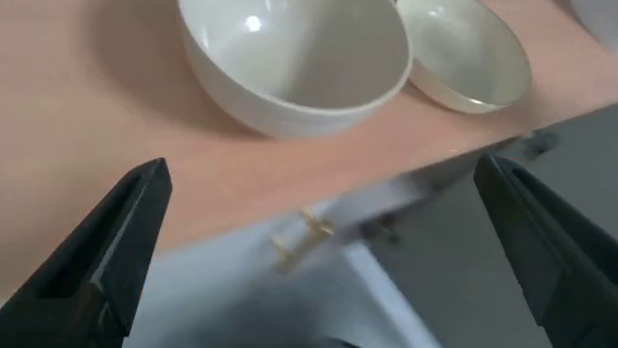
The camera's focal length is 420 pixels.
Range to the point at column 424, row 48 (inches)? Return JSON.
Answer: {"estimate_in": 14.6}
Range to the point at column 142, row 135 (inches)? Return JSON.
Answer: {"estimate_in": 9.3}
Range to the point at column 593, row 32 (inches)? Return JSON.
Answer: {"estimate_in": 20.2}
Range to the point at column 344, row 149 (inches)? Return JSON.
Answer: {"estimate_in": 11.4}
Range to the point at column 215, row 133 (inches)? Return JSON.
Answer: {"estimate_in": 10.1}
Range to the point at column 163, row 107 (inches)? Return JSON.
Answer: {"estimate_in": 9.9}
